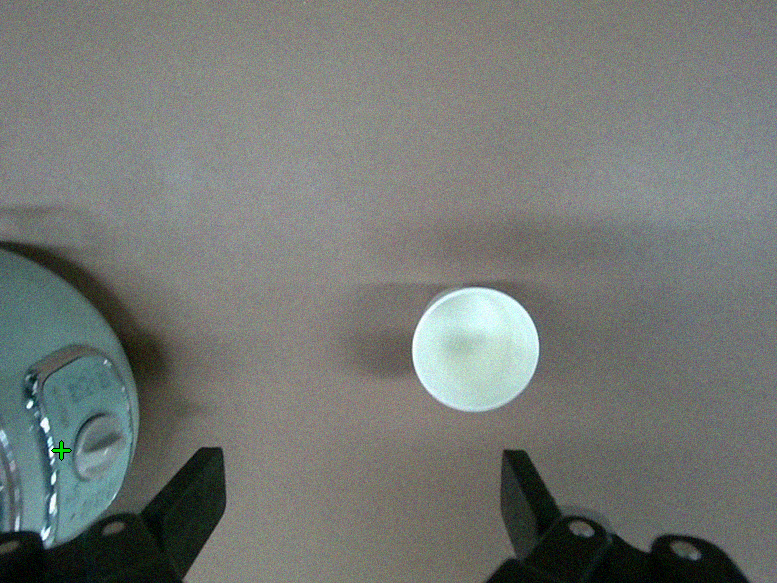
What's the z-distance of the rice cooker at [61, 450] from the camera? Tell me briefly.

Looks like 27.1 centimetres.

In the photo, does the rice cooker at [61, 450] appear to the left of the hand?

yes

